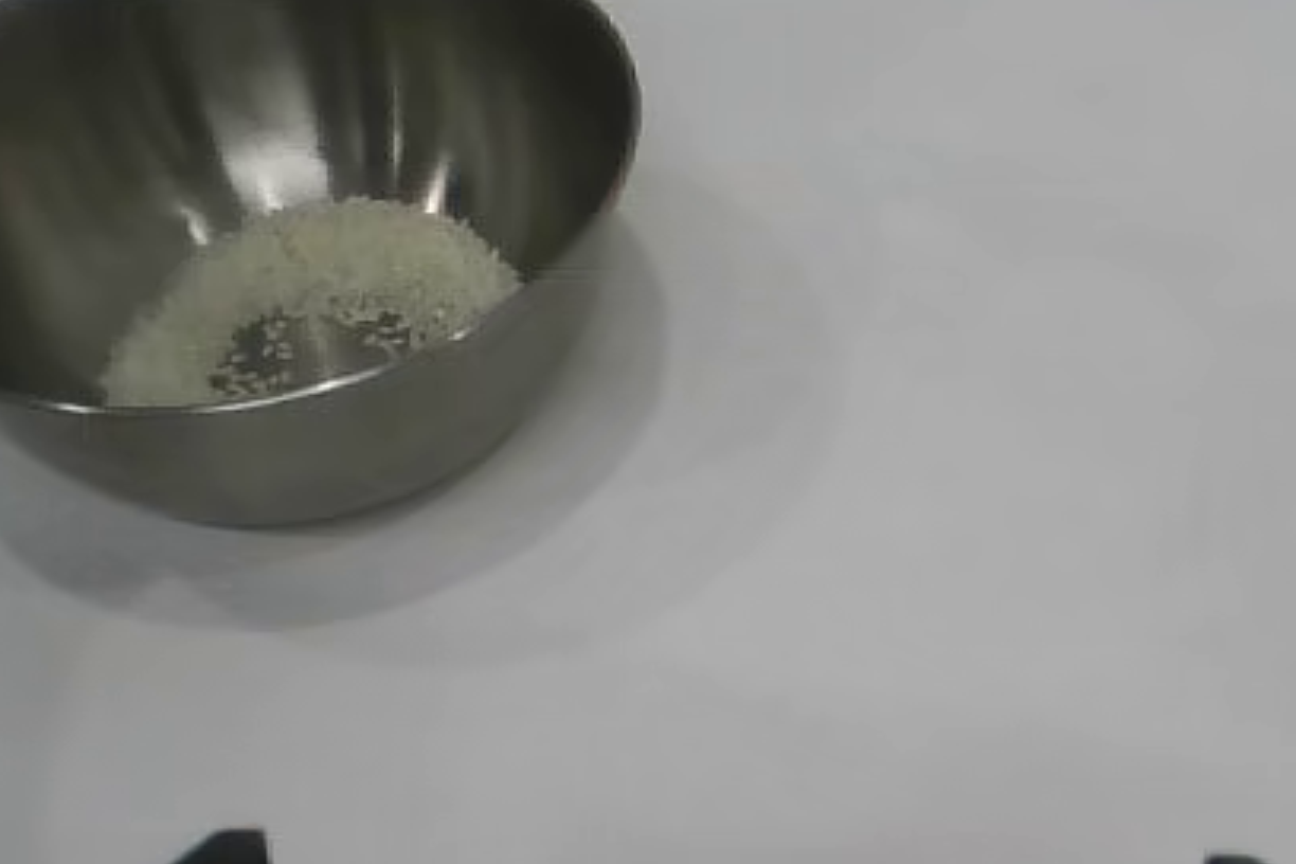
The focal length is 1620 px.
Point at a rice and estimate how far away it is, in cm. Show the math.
Location: (370, 274)
Edge pixels: (111, 354), (481, 238)
Apparent size = √((481 − 111)² + (354 − 238)²) = 388 px
Real size ≈ 11.9 cm
Depth = focal length × real size ÷ apparent size = 1620 × 11.9 ÷ 388 = 49.7 cm
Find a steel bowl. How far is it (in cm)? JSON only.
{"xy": [93, 125], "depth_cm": 50.1}
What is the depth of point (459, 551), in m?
0.460
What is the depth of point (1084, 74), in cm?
61.4
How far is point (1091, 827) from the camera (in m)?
0.401
